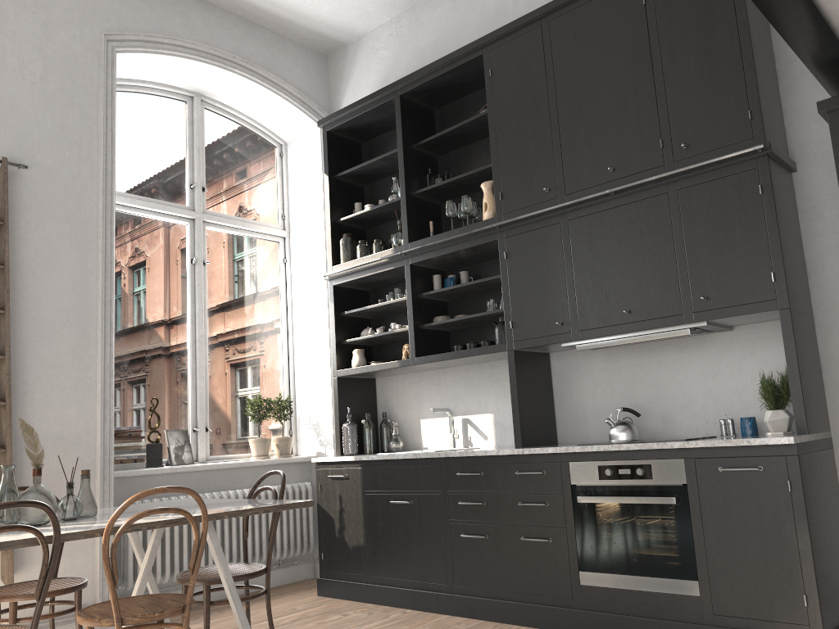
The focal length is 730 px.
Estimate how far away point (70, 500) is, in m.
3.16
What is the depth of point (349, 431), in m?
5.28
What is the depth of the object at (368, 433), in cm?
537.8
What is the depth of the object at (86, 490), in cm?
333.5
